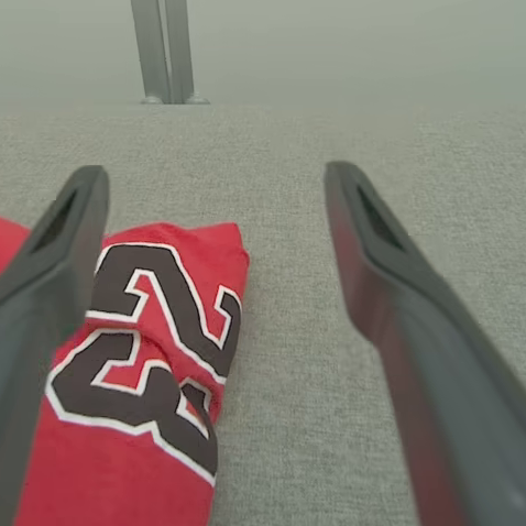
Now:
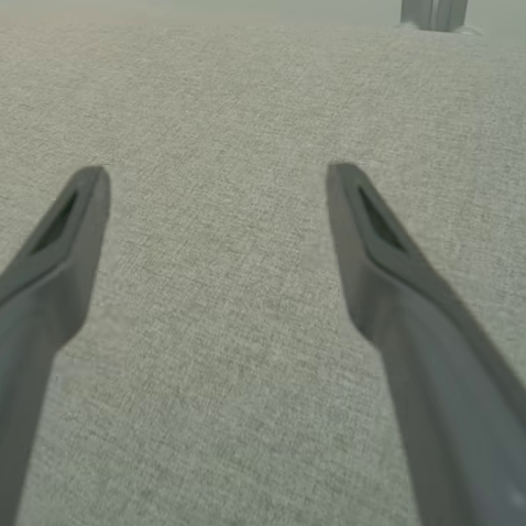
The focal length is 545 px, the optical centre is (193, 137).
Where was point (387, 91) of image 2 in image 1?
[73, 158]
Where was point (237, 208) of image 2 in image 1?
out of view
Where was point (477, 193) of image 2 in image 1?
[114, 223]
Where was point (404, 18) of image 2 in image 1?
[144, 92]
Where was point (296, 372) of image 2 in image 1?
out of view
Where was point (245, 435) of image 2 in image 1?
out of view
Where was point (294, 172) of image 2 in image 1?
out of view
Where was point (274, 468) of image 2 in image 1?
out of view
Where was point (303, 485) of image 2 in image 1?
out of view
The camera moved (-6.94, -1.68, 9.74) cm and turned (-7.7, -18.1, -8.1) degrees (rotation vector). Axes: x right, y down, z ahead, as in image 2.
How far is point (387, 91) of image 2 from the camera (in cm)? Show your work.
Same point in image 1: (73, 158)
Lens distortion: small
Without the rotation = (73, 158) rotated by (7.7, 18.1, 8.1) degrees = (250, 80)
Shift in x = 250 - 387 = -137 px
Pixels from centre = 250 - 193 = 57 px
Depth = (focal length * move right - pixels from centre * move ahead) / shift = (545 * (-6.94) - 57 * 9.74) / (-137) = (-3782.3 - 555.18) / (-137) = -4337.48 / (-137) = 31.7 cm
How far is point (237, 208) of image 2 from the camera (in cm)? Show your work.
Same point in image 1: out of view, so can't triangulate
Depth by eye ≈ 24.9 cm
